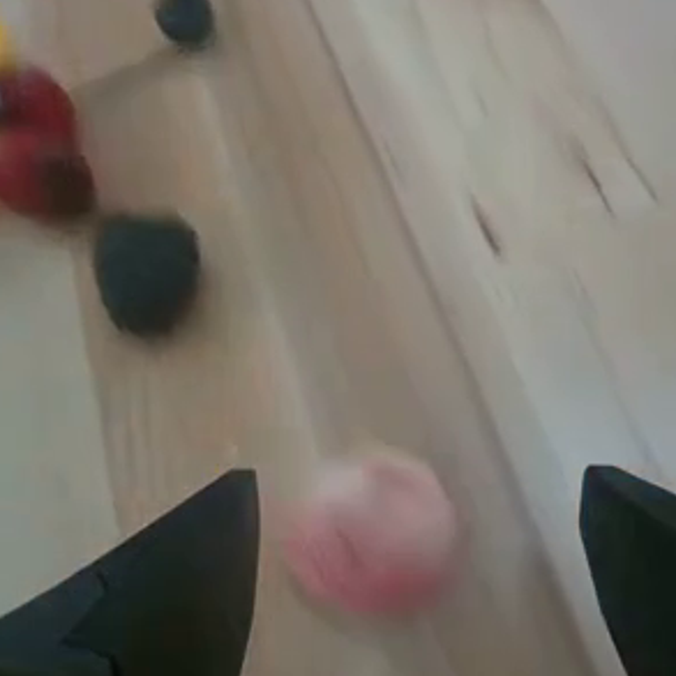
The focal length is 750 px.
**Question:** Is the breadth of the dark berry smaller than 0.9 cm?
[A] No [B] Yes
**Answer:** A

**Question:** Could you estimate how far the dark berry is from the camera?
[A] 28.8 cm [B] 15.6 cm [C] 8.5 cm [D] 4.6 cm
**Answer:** B

